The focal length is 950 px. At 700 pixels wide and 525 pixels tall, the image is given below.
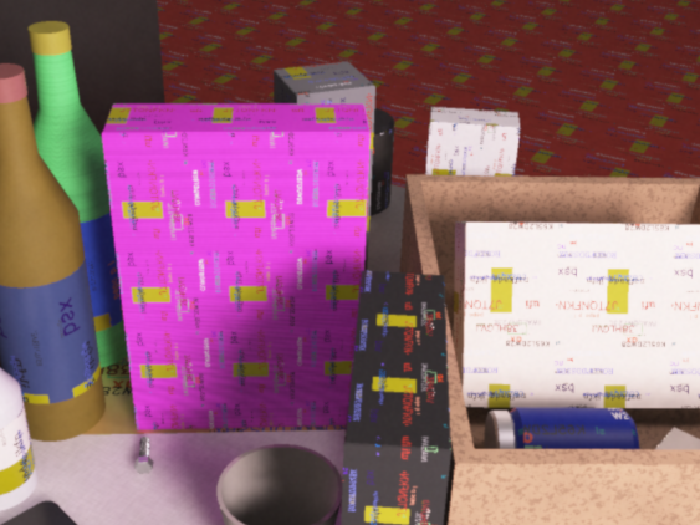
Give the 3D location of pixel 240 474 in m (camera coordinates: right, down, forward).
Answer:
(-0.075, 0.146, 0.652)

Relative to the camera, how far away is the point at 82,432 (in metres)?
0.780

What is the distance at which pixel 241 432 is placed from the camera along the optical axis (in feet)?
2.585

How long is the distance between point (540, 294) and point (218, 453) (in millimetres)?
291

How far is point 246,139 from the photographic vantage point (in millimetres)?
654

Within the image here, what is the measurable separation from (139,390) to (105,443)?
5.5cm

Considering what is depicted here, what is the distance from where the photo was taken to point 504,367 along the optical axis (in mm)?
775

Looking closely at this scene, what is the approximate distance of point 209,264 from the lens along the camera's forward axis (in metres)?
0.705

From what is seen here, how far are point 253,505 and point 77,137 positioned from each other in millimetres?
320

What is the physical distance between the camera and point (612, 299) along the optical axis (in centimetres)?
77.5

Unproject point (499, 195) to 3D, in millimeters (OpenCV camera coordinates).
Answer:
(146, -65, 933)

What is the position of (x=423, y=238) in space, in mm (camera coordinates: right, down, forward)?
(64, -21, 829)

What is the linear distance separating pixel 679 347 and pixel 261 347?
1.117 ft

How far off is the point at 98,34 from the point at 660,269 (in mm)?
742

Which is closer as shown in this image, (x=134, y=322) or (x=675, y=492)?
(x=675, y=492)

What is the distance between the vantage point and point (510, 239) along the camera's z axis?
30.29 inches

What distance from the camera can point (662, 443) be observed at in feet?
2.484

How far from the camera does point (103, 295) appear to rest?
81.9cm

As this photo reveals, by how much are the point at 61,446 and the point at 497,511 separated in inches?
14.28
